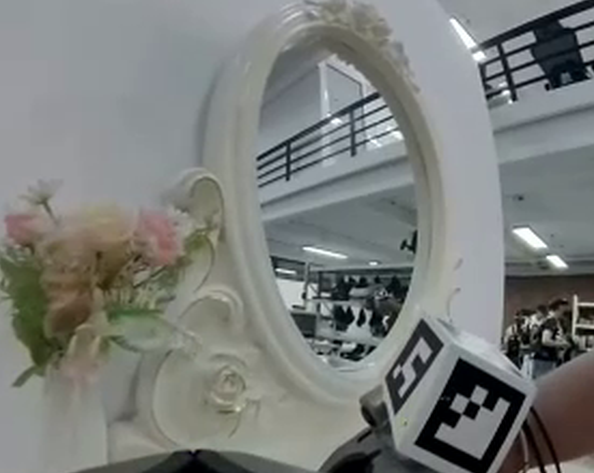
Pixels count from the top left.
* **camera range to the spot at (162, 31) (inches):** 15.4
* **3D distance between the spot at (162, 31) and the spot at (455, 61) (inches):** 39.1
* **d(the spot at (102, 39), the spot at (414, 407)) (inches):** 19.1
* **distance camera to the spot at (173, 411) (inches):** 11.4
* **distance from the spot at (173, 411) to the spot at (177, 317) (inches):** 4.1
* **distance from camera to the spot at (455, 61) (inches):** 41.0
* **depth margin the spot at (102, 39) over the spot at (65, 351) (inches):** 7.1
